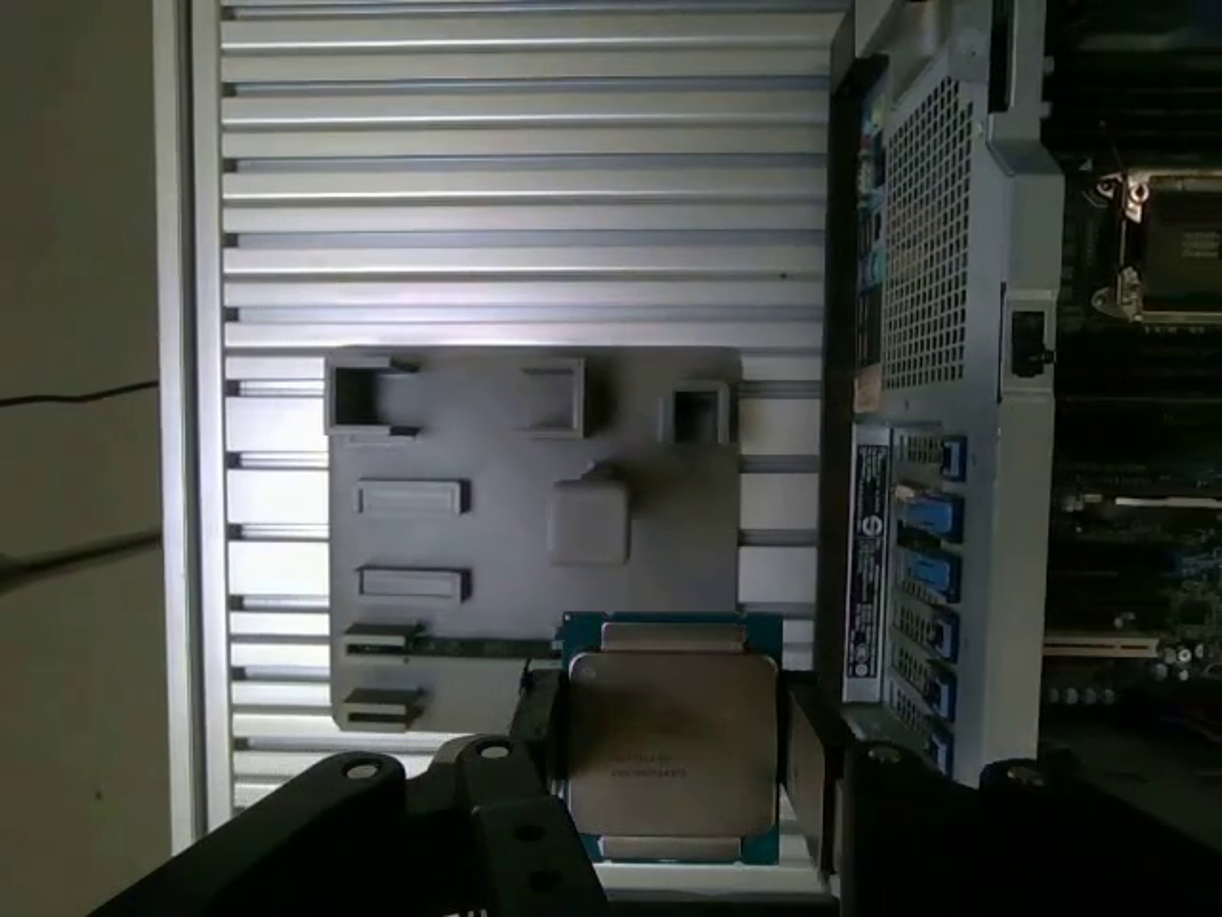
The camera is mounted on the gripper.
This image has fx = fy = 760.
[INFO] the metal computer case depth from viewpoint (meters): 0.25
